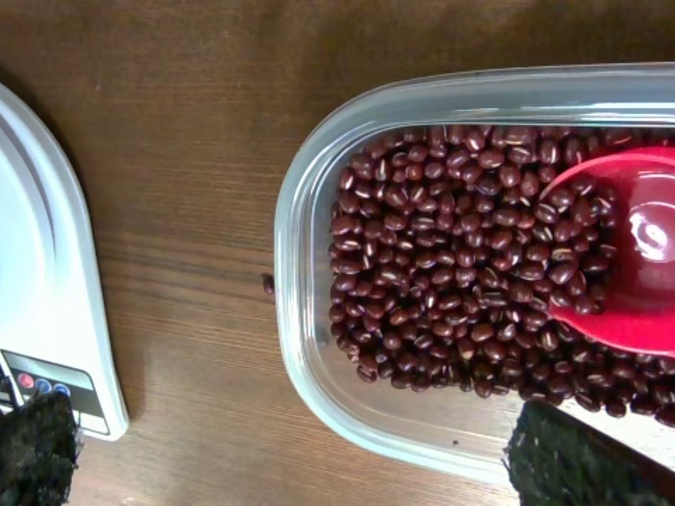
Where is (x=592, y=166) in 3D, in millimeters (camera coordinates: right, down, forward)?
(72, -25, 136)

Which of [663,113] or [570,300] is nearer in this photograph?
[663,113]

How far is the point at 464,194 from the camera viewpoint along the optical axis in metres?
0.144

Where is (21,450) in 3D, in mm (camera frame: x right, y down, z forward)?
(-54, 34, 73)

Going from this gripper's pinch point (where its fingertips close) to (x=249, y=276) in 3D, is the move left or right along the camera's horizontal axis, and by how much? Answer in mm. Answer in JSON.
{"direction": "left", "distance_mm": 36}

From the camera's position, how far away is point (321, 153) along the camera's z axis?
0.121 meters

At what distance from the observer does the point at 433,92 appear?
0.112 metres

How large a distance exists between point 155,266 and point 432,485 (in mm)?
190

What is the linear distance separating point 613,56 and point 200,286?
0.661ft

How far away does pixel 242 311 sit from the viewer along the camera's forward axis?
23.7cm

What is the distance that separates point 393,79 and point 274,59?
0.050 metres

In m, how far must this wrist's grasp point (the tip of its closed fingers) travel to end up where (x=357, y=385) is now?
0.068

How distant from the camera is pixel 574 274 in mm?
147

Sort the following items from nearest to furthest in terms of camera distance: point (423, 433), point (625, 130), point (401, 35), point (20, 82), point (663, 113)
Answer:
point (663, 113) → point (625, 130) → point (423, 433) → point (401, 35) → point (20, 82)

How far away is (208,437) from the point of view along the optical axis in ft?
0.908

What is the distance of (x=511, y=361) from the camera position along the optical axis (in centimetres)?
16.2

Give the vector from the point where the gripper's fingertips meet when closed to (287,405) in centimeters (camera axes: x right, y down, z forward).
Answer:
(-2.0, 5.0, 15.8)

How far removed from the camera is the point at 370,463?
0.253m

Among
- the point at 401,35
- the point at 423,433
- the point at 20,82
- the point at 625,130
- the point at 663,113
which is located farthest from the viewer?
the point at 20,82

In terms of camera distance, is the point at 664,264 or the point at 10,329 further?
the point at 10,329

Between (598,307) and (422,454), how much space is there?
0.236 feet

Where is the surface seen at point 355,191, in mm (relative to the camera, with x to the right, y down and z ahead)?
(5, -19, 143)

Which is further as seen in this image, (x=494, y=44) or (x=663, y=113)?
(x=494, y=44)

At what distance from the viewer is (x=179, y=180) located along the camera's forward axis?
21.8 cm

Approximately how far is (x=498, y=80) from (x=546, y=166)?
0.039 metres

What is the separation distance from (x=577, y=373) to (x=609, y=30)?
117mm

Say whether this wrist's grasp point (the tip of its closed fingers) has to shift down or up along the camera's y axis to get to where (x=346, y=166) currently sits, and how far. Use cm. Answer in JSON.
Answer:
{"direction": "up", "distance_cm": 6.1}
